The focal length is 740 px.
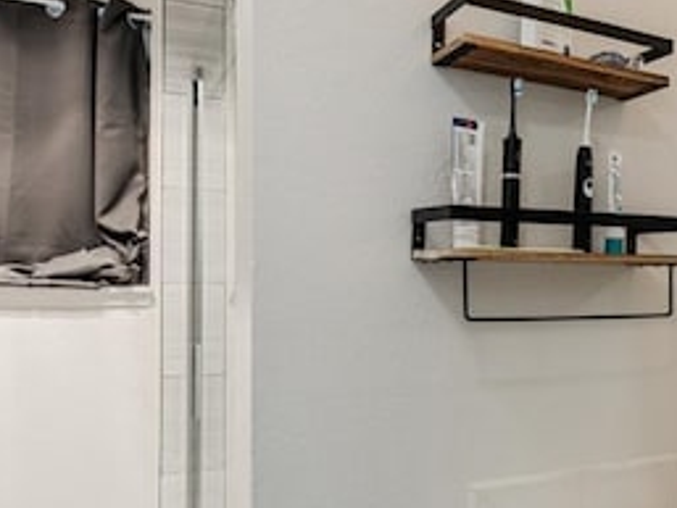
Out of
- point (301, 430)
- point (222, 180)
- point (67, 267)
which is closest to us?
point (301, 430)

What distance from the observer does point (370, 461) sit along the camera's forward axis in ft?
3.32

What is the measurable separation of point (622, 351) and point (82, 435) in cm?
175

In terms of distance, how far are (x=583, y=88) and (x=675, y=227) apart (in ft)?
0.86

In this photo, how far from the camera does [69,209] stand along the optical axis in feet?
7.77

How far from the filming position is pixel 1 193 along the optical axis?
2.32 meters

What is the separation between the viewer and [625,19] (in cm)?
118

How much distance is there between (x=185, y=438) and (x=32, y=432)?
44 centimetres

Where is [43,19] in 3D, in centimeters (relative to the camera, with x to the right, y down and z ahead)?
(-83, -67, 240)

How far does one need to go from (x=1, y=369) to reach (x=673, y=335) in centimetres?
189

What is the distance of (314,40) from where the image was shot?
103 centimetres

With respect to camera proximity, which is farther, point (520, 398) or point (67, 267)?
point (67, 267)

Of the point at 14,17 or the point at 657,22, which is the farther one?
the point at 14,17

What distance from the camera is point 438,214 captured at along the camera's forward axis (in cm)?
99

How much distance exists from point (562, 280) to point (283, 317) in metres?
0.45

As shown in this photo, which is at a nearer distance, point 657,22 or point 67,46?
point 657,22

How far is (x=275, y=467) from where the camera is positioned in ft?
3.20

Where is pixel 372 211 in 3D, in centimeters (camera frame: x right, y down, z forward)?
(5, -6, 104)

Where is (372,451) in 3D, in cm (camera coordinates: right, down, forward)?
(5, 27, 101)

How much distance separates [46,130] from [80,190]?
0.19m

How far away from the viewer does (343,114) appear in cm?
103

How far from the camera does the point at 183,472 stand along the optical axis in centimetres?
225

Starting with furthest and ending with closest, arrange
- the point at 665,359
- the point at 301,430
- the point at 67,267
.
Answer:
1. the point at 67,267
2. the point at 665,359
3. the point at 301,430
